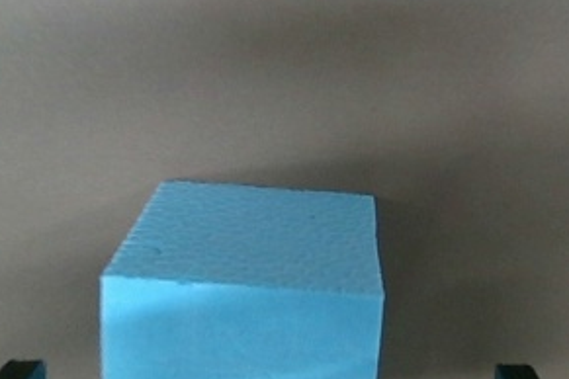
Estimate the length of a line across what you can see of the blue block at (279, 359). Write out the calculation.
Real size: about 5.4 cm
Opposite edges: (103, 348), (377, 366)
Apparent size = sqrt((377 - 103)^2 + (366 - 348)^2) = 275 px
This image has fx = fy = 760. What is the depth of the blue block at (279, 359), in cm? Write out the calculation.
Distance = focal length * real size / apparent size = 760 * 5.4 / 275 = 14.9 cm
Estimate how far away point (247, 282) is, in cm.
14.8
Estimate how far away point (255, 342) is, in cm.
14.8
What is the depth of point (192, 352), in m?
0.15
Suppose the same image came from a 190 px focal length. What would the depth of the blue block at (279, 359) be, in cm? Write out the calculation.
Distance = focal length * real size / apparent size = 190 * 5.4 / 275 = 3.7 cm
